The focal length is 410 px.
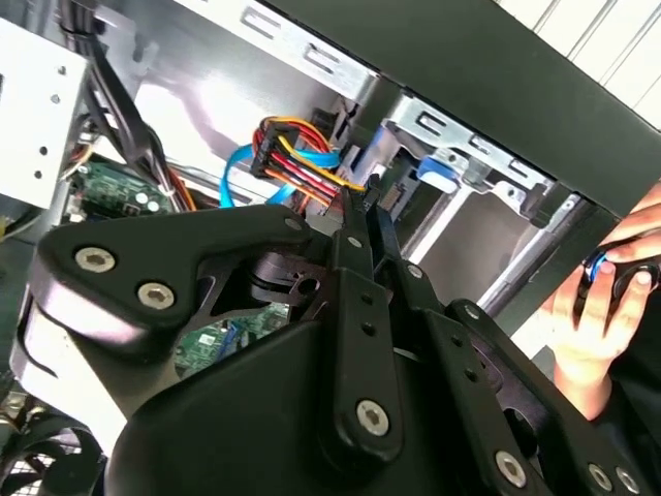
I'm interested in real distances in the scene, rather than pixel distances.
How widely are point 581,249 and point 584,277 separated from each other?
264mm

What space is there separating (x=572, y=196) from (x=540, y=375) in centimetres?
10.6

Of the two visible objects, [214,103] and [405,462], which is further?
[214,103]

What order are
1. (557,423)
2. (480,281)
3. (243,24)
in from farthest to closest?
(480,281) > (243,24) > (557,423)

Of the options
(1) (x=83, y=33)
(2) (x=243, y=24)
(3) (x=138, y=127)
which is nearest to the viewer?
(2) (x=243, y=24)

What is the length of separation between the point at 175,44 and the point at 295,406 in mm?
279

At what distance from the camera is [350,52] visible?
0.133m

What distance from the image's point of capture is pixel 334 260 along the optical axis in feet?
0.365

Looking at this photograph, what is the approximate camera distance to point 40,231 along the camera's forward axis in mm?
322

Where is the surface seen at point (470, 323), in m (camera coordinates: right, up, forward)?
(0.039, -0.022, 0.113)

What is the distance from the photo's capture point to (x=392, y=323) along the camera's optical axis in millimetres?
114

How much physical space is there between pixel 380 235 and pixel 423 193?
4.9 cm

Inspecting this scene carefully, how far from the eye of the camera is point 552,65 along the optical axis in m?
0.142

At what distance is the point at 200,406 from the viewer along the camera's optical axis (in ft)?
0.199

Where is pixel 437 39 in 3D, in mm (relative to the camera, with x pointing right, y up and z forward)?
(36, 68, 133)

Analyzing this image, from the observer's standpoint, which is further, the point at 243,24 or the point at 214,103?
the point at 214,103

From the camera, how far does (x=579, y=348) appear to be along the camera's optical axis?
412 millimetres

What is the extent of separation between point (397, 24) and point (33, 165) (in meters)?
0.136

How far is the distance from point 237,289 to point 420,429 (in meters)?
0.057

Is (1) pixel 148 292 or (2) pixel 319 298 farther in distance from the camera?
(2) pixel 319 298

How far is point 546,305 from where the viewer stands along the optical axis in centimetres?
42.7

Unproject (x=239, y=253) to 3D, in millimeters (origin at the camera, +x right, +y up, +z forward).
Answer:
(-21, -2, 95)

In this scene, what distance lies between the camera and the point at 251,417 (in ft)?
0.206
